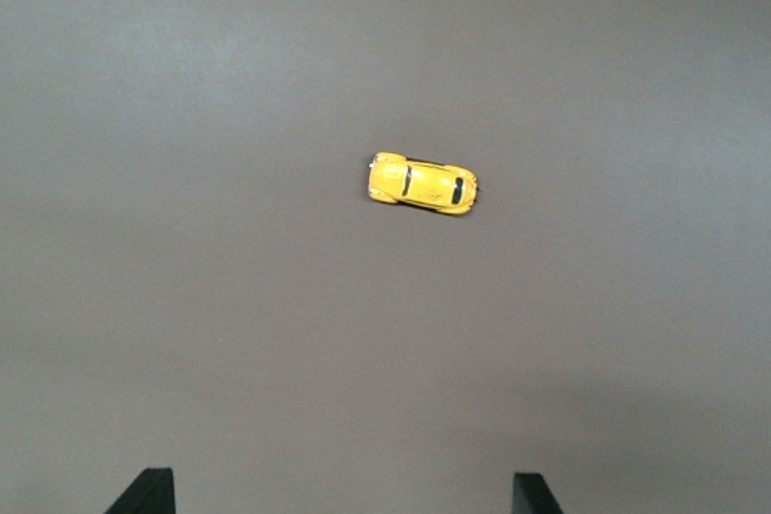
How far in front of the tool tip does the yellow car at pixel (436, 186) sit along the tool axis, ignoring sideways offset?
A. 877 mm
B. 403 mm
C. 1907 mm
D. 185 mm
B. 403 mm
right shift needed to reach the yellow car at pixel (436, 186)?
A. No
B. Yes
B. Yes
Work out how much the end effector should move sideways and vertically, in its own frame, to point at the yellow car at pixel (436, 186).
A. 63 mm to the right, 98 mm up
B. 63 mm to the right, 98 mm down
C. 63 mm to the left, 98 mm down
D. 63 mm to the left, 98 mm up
A. 63 mm to the right, 98 mm up
